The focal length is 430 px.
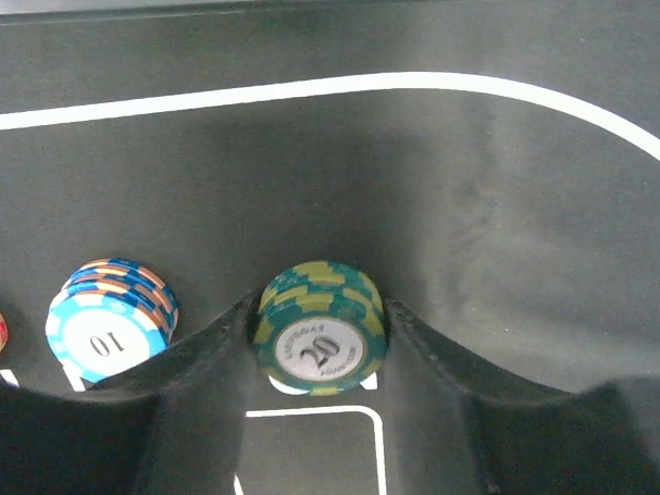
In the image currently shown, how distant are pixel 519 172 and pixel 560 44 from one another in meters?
0.036

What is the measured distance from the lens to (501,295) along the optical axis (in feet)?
0.492

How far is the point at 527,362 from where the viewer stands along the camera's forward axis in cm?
16.4

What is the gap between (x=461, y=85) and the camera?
118 mm

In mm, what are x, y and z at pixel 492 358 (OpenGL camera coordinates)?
(62, -43, -164)

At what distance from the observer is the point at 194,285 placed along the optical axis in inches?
5.84

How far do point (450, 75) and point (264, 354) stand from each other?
0.308 feet

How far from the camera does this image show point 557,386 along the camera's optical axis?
0.560ft

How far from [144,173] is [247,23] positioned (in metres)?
0.054

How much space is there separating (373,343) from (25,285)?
4.92 inches

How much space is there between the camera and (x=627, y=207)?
0.135 m

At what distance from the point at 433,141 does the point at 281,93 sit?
4.6cm

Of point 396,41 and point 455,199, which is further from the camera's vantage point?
point 455,199

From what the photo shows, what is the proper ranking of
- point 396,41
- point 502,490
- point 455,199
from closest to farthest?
point 502,490 → point 396,41 → point 455,199

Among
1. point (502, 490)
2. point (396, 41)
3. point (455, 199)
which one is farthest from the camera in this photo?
point (455, 199)

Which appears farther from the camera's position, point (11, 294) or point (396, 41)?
point (11, 294)

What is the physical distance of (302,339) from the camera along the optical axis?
120 millimetres

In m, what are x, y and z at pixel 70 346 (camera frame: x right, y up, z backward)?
(-0.087, -0.033, -0.140)

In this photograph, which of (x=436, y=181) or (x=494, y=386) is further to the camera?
(x=436, y=181)

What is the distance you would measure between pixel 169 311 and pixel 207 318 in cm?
1.5

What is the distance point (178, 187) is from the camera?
0.132m

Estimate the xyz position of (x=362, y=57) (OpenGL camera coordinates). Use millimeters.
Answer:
(9, 51, -115)

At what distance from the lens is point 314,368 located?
125 millimetres
